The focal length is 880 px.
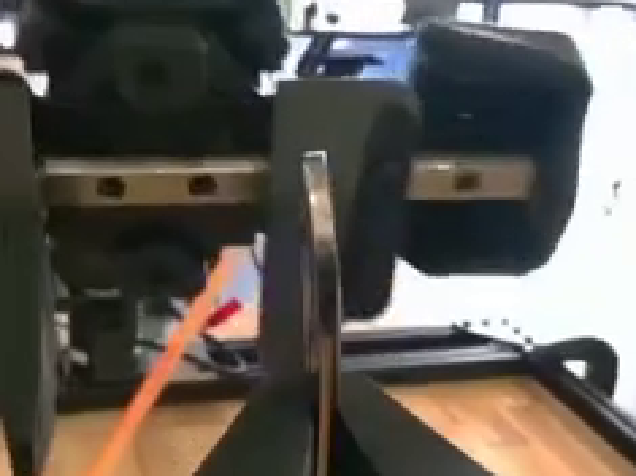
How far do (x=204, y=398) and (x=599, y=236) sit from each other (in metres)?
3.396

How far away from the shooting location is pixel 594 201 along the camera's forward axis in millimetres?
4170

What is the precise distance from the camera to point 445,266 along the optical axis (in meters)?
0.224

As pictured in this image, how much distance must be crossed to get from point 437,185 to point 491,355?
594 mm

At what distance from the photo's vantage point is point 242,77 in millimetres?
199

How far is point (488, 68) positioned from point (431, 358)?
589 millimetres

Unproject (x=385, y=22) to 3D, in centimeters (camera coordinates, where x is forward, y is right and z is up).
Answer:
(428.4, 30.6, 101.6)

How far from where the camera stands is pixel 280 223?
0.165 m

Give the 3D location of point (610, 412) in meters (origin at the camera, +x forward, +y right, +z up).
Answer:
(0.700, 0.224, -0.136)

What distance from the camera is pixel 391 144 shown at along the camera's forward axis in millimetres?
179

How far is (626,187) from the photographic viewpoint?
4237 millimetres

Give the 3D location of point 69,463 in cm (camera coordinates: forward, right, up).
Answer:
(58.9, -17.1, -15.5)

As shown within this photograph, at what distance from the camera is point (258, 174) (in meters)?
0.195

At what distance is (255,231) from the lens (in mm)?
210

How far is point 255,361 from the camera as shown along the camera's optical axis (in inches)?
28.85

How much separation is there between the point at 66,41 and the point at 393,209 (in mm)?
80
